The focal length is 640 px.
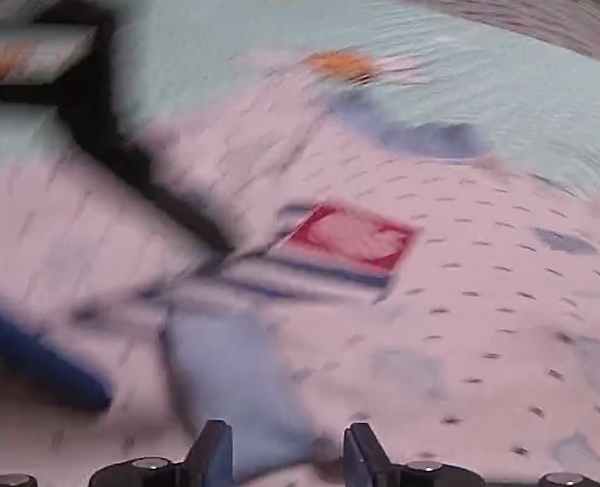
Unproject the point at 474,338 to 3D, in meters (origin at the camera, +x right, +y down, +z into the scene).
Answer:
(0.064, 0.034, 0.227)

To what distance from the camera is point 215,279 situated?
0.250 meters

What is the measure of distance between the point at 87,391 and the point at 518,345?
15.1 cm

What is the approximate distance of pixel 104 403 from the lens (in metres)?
0.184

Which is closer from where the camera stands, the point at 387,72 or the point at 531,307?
the point at 531,307

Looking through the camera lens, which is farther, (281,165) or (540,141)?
(540,141)

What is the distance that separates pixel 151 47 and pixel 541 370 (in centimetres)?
49.3

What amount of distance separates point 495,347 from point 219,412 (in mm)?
103

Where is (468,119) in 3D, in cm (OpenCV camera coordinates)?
(12.6, -9.4, 46.5)

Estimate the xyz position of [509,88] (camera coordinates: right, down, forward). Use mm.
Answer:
(194, -146, 562)

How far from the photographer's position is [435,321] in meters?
0.235

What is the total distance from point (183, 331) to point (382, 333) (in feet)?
0.233

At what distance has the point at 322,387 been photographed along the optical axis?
0.201 m

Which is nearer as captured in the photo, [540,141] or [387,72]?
[540,141]

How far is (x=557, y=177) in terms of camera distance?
384 millimetres

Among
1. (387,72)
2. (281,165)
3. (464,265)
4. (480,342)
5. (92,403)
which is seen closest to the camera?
(92,403)

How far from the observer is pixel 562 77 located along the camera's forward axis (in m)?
0.639

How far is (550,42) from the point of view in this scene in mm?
819

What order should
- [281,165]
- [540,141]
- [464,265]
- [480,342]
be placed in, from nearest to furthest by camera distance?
1. [480,342]
2. [464,265]
3. [281,165]
4. [540,141]

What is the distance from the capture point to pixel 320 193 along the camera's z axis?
0.319 m

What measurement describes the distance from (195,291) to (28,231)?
0.088 m

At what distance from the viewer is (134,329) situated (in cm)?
21.8

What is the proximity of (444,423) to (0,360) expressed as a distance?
0.458 feet
